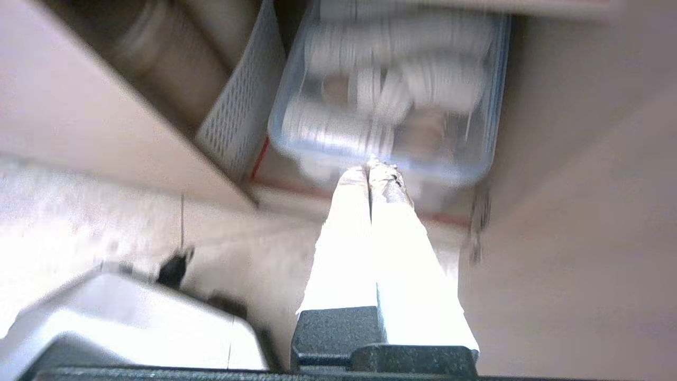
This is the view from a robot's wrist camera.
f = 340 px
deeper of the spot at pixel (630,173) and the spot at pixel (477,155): spot at pixel (477,155)
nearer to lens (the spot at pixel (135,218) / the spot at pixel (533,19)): spot at pixel (533,19)
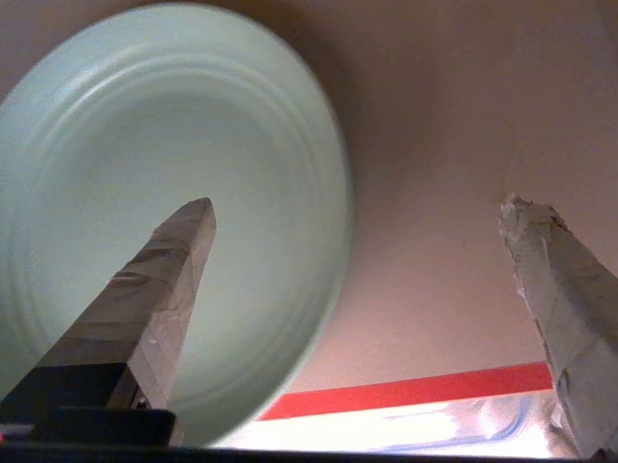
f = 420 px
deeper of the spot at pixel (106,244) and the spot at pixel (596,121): spot at pixel (106,244)
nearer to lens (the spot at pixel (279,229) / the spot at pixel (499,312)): spot at pixel (499,312)
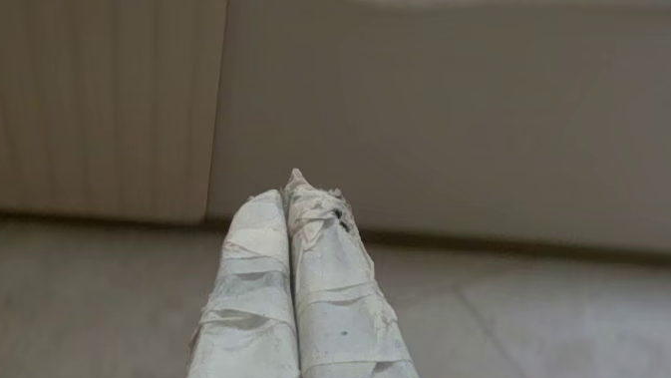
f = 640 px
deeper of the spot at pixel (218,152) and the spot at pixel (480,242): spot at pixel (480,242)
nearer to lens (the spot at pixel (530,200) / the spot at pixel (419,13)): spot at pixel (419,13)
